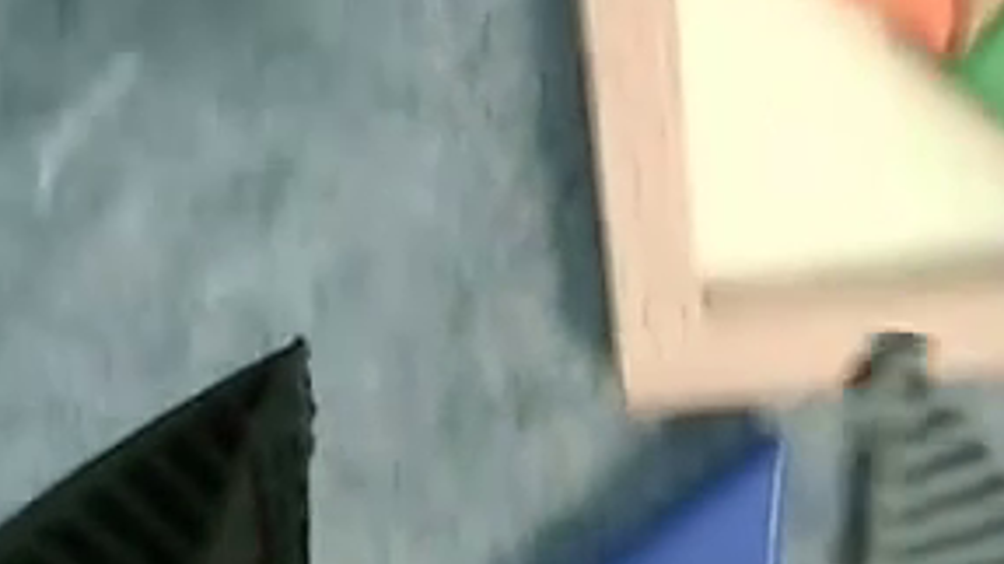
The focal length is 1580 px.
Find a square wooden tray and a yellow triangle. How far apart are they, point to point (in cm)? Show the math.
Square wooden tray: pixel (697, 341), depth ≈ 18.1 cm
Yellow triangle: pixel (837, 155), depth ≈ 17.9 cm
Gap across the image ≈ 2.6 cm
Depth gap = 18.1 − 17.9 = 0.2 cm
Straight-line distance = √(gap across the image² + depth gap²) = √(2.6² + 0.2²) = 2.6 cm
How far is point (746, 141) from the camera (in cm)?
17.9
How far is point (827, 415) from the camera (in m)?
0.190
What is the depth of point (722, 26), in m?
0.176
